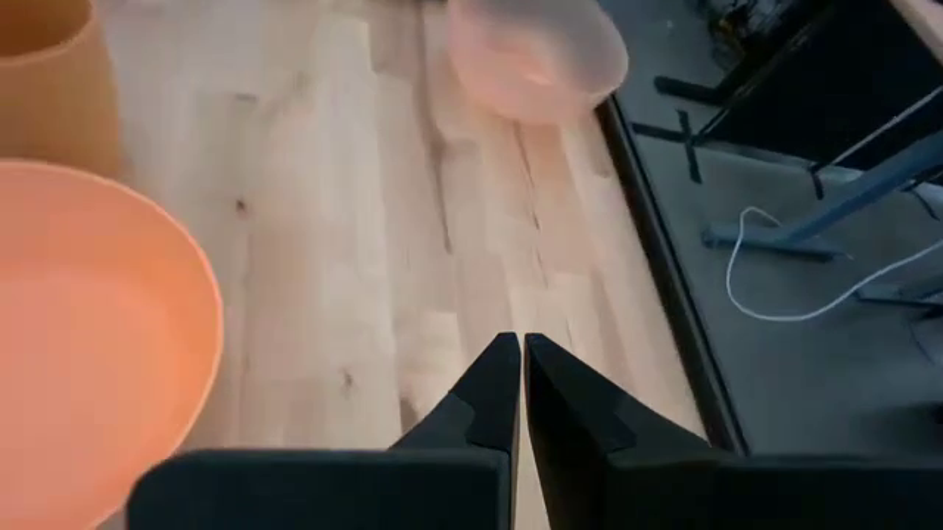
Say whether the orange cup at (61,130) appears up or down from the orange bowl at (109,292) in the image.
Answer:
up
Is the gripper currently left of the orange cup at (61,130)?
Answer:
No.
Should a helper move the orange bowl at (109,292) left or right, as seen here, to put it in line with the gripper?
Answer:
right
